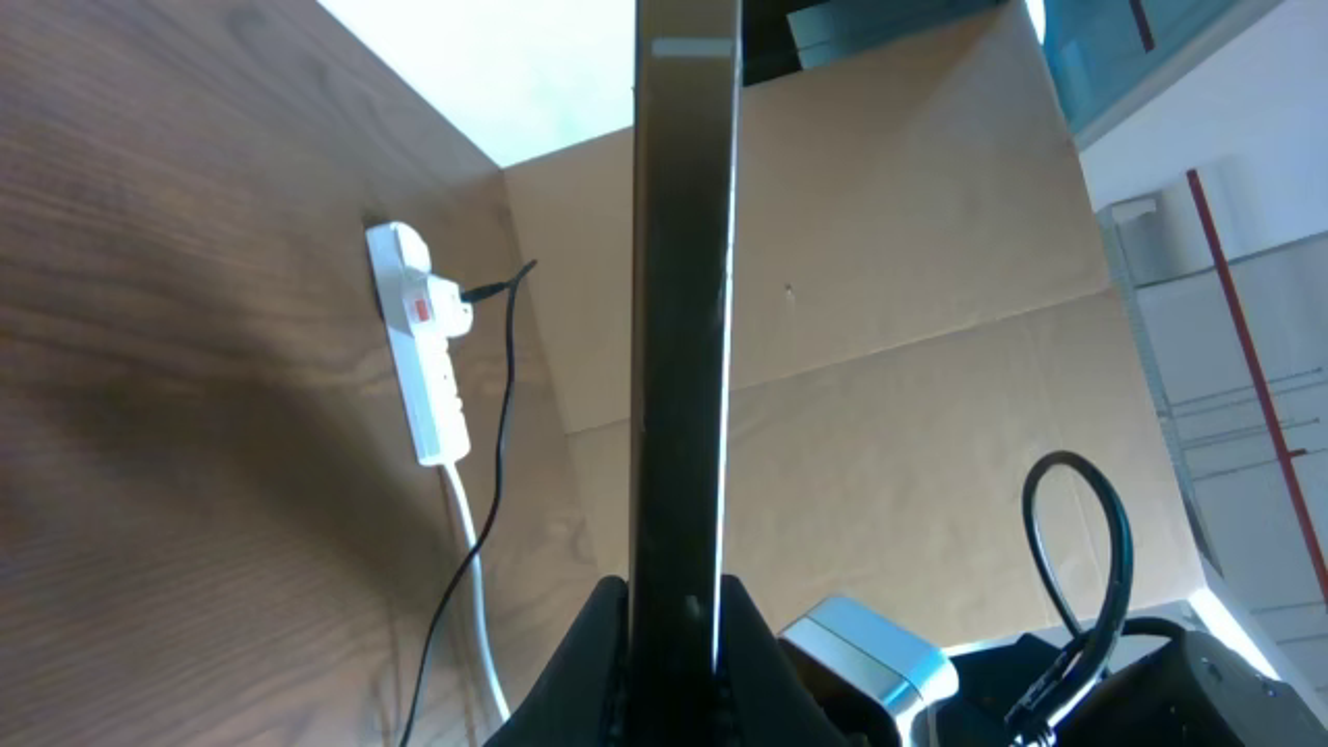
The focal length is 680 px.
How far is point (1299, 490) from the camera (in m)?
2.558
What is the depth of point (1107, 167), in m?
2.257
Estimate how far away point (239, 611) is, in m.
0.337
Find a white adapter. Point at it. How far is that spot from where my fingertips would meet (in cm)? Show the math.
Where the fingertips would meet: at (662, 613), depth ≈ 9.5 cm
White adapter: at (426, 312), depth ≈ 53.8 cm
Ahead = object depth - fingertip depth = 53.8 - 9.5 = 44.3 cm
Right of the fingertips ≈ -19.3 cm
Down from the fingertips ≈ -8.3 cm
Total distance = √(ahead² + right² + down²) = √(44.3² + (-19.3)² + (-8.3)²) = 49.0 cm
